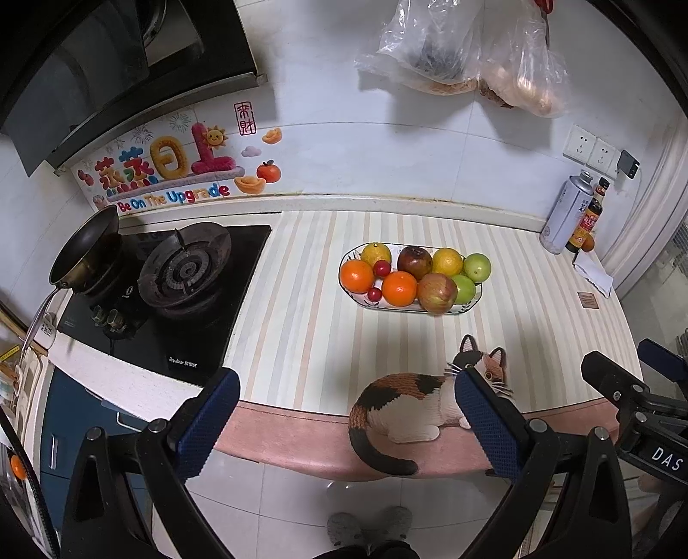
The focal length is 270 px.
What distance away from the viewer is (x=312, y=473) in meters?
0.326

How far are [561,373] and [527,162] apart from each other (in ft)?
1.539

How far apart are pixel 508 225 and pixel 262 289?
63.7 cm

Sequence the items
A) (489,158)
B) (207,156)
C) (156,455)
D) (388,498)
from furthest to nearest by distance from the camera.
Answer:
(388,498), (207,156), (489,158), (156,455)

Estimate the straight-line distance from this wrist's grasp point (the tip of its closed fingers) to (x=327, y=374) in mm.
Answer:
291

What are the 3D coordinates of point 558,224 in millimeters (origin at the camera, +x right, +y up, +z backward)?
(539, 172, -492)

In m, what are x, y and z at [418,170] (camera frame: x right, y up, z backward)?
(0.163, 0.275, -0.533)

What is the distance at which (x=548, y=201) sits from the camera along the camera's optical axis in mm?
521

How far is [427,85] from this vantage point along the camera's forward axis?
33.8cm

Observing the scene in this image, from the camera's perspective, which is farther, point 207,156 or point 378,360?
point 207,156

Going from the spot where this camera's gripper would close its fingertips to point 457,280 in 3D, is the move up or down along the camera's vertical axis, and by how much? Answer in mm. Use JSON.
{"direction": "up", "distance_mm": 56}

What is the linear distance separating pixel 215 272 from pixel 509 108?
0.681 meters

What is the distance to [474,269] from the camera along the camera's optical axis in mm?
431

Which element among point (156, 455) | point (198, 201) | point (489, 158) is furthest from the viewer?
point (198, 201)

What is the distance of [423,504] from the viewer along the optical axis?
2.641ft

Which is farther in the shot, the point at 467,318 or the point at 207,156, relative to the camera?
the point at 207,156

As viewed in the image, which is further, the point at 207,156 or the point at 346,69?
the point at 207,156

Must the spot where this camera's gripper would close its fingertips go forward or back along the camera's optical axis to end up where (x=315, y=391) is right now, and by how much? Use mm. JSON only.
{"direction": "forward", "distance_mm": 257}

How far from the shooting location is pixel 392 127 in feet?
1.499

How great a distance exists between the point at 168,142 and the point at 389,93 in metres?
0.538

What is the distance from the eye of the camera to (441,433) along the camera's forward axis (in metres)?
0.337

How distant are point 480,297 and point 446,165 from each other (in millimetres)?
300

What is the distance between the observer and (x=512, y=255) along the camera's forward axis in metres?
0.545

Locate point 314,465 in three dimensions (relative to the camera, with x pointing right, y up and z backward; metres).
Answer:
(-0.045, -0.250, -0.320)

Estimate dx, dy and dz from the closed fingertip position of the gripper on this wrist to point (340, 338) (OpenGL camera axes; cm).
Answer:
(-0.8, -4.3, -31.0)

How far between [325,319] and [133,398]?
0.426 m

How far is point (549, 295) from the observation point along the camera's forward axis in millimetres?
474
